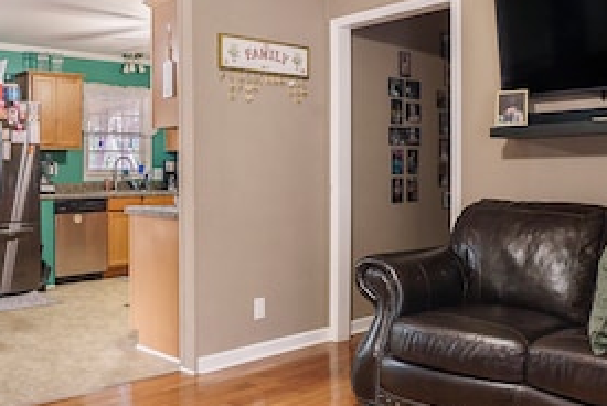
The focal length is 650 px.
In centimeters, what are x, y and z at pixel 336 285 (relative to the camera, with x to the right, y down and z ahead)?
(18, 54, 439)

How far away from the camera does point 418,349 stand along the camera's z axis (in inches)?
112

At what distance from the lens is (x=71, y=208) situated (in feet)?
20.6

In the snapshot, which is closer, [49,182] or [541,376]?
[541,376]

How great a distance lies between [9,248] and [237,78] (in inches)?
122

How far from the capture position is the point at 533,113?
3.56 m

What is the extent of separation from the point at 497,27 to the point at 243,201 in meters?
1.62

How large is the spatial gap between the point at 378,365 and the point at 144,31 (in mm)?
4278

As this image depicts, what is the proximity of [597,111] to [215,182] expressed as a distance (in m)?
1.88

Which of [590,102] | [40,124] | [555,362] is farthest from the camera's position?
[40,124]

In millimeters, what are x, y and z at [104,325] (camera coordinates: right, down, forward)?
(-1469, 898, 4572)

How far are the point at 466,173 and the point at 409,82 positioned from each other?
127 cm

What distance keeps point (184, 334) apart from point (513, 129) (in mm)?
2015

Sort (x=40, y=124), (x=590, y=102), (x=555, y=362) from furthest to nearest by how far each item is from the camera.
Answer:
(x=40, y=124) → (x=590, y=102) → (x=555, y=362)

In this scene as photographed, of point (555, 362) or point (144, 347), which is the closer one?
point (555, 362)

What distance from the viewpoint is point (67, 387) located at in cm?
321

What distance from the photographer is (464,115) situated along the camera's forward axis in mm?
3829

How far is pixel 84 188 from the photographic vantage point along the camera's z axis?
698cm

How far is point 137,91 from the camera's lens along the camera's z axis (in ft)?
24.7

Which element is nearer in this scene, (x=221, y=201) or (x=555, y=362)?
(x=555, y=362)

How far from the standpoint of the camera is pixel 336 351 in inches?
164

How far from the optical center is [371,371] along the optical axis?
9.86 feet

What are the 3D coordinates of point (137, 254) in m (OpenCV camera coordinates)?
(-1.08, 0.33, 4.05)
